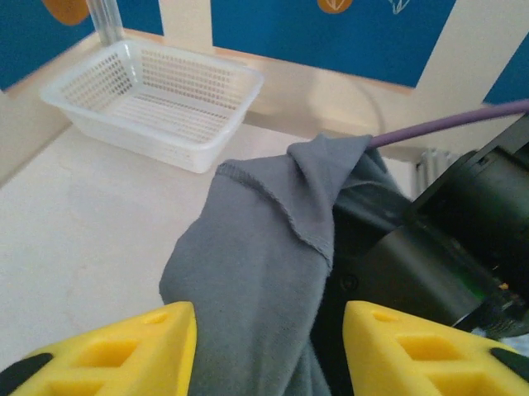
[INFO] gap fingertips the stitched hem @ (x=273, y=199) (centimeters): 5
